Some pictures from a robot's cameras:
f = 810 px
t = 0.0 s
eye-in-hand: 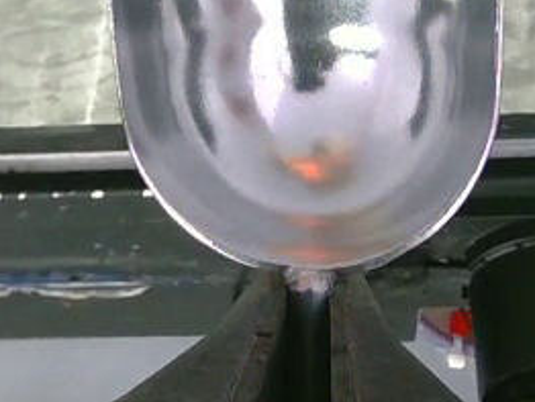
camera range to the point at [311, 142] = 11 centimeters
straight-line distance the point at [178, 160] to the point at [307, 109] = 2 centimeters
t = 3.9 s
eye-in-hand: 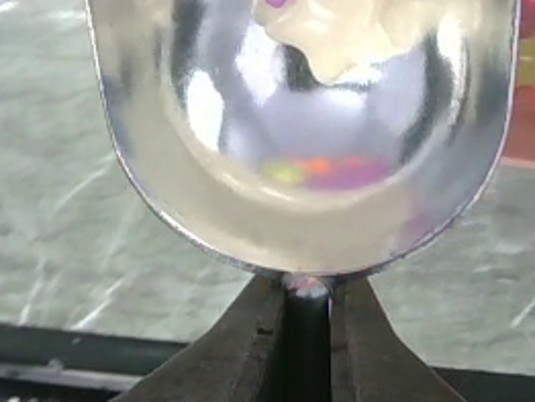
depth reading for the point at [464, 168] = 11 centimeters
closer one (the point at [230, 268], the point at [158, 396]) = the point at [158, 396]
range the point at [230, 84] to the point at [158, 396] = 4 centimeters
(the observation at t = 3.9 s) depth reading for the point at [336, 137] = 11 centimeters
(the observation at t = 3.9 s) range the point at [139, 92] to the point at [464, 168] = 5 centimeters
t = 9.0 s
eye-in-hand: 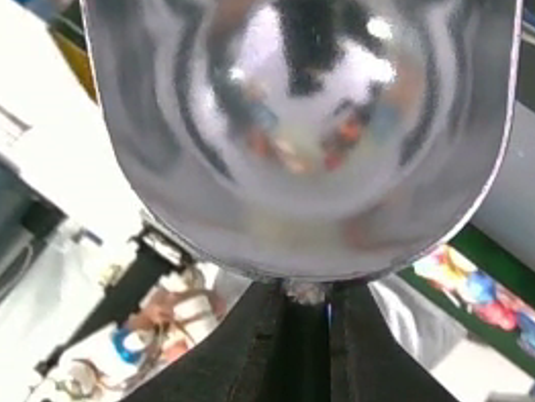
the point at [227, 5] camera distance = 10 centimeters
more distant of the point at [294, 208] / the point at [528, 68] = the point at [528, 68]
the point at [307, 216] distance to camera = 11 centimeters
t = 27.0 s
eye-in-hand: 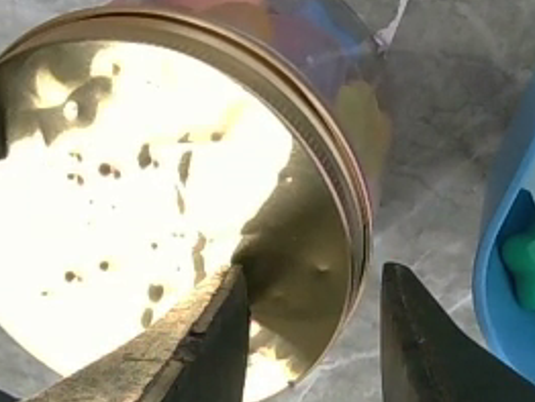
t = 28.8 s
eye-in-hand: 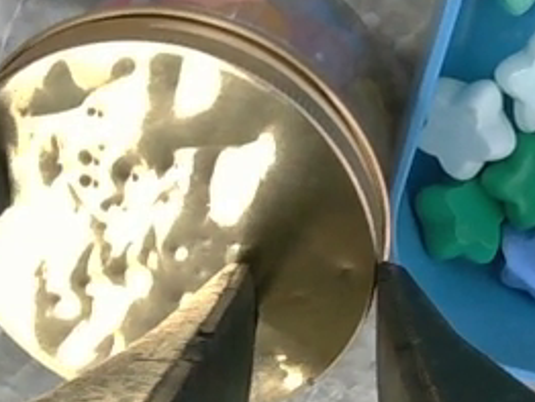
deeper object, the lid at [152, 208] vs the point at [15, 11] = the point at [15, 11]
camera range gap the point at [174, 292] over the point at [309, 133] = 2 centimeters
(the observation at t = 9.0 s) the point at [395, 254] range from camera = 12 centimeters
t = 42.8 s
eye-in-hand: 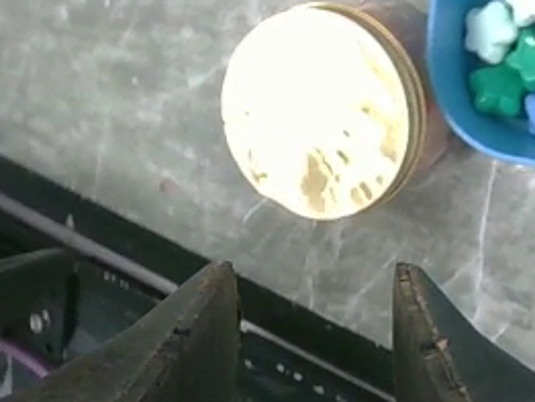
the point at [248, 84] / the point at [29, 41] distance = 21 centimeters
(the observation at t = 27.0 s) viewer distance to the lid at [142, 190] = 15 centimeters
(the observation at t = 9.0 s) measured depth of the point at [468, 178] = 11 centimeters
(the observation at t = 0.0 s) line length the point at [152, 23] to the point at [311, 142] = 3 centimeters
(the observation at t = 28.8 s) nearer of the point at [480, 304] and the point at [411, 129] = the point at [411, 129]
